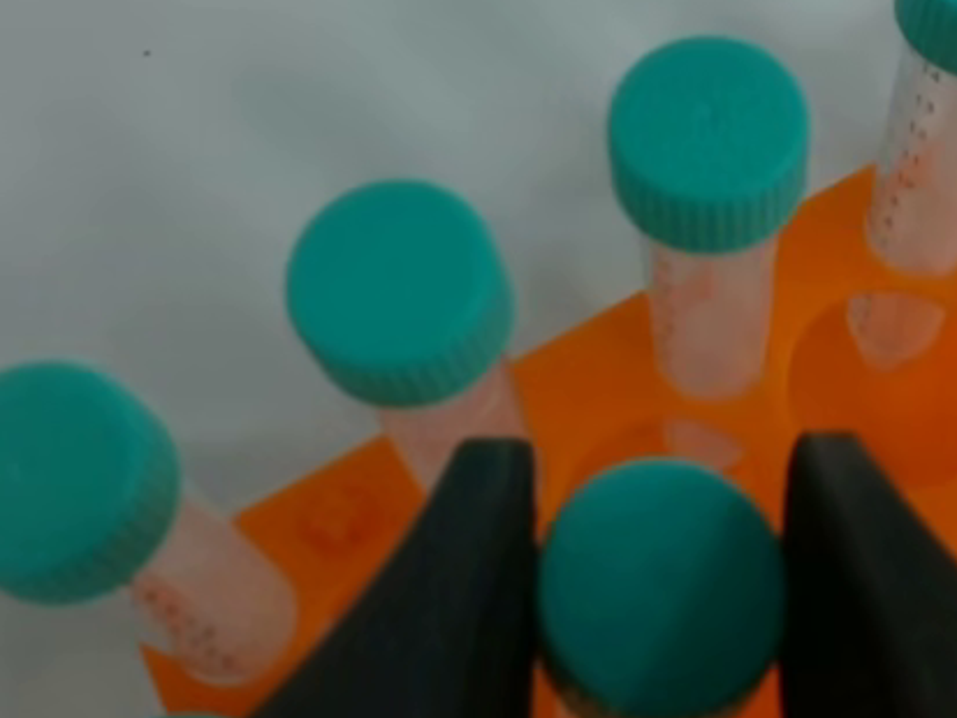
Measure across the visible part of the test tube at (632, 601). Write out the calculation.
True size ≈ 1.9 cm
Edges: (536, 601), (784, 601)
Apparent size = 784 − 536 = 248 px
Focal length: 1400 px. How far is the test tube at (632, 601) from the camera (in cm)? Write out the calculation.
Depth = focal length × true size / apparent size = 1400 × 1.9 / 248 = 10.7 cm
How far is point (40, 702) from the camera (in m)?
0.233
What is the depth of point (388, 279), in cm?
14.1
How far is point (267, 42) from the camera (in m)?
0.300
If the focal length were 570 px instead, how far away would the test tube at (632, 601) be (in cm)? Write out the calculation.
Depth = focal length × true size / apparent size = 570 × 1.9 / 248 = 4.4 cm
